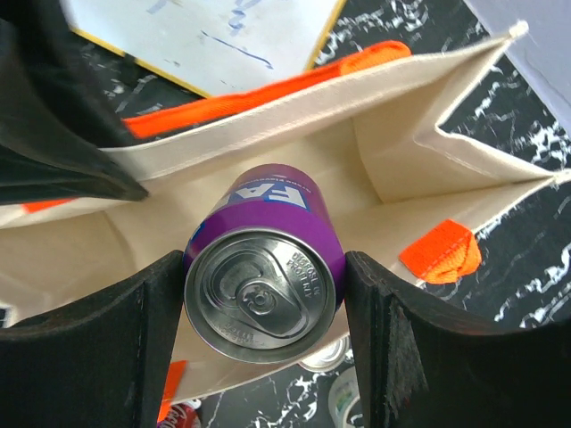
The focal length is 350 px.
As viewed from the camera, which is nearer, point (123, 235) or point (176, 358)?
point (176, 358)

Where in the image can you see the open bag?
[402,165]

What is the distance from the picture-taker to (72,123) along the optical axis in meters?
0.139

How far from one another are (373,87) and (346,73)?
0.019 m

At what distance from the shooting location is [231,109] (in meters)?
0.295

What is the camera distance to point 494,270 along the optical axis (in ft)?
1.549

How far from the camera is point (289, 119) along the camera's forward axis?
0.186m

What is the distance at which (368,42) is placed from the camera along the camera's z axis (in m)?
0.433

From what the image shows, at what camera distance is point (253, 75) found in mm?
368

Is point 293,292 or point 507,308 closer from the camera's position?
point 293,292

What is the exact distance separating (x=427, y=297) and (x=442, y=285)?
1.356 ft

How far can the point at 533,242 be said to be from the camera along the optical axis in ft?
1.564

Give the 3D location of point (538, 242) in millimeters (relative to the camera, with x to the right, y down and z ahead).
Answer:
(347, 34, 478)

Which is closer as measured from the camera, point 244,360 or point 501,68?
point 244,360

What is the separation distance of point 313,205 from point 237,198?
32 millimetres

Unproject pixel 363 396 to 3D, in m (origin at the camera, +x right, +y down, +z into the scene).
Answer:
(0.026, 0.059, 0.115)

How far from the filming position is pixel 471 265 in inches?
7.45

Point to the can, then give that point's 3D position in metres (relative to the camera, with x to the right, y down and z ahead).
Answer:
(264,290), at (-0.007, 0.025, 0.122)

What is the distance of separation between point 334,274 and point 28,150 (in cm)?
10.6
